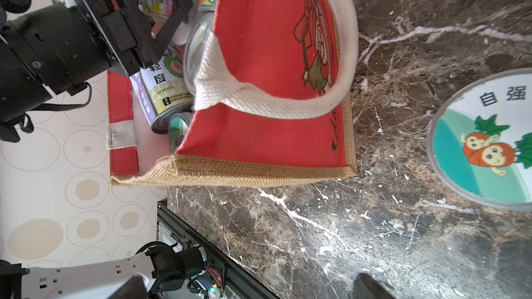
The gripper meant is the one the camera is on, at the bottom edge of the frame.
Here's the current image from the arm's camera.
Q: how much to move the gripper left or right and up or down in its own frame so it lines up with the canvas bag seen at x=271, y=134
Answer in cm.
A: right 1.6 centimeters; up 2.6 centimeters
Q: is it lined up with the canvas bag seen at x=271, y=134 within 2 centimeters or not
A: no
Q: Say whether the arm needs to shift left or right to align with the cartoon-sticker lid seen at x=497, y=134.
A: right
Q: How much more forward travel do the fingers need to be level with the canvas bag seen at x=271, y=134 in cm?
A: roughly 10.5 centimeters
